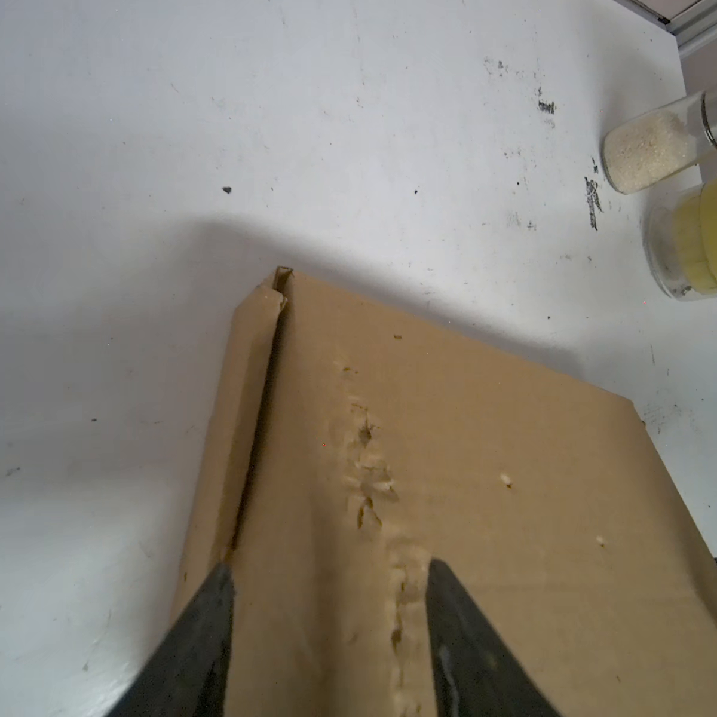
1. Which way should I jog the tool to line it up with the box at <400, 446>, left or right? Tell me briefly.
The box at <400, 446> lies to the gripper's right.
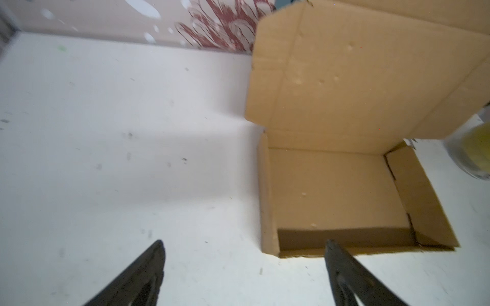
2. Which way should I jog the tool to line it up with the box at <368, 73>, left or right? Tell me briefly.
The box at <368, 73> lies to the gripper's right.
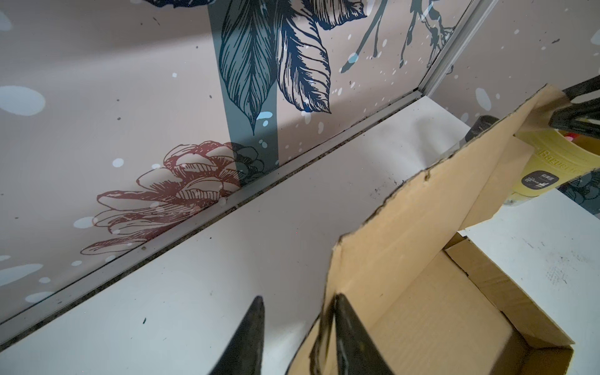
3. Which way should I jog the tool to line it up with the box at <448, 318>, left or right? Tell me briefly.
The box at <448, 318> lies to the gripper's right.
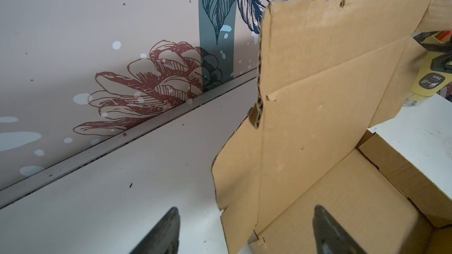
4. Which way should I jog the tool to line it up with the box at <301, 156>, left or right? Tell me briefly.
The box at <301, 156> lies to the gripper's right.
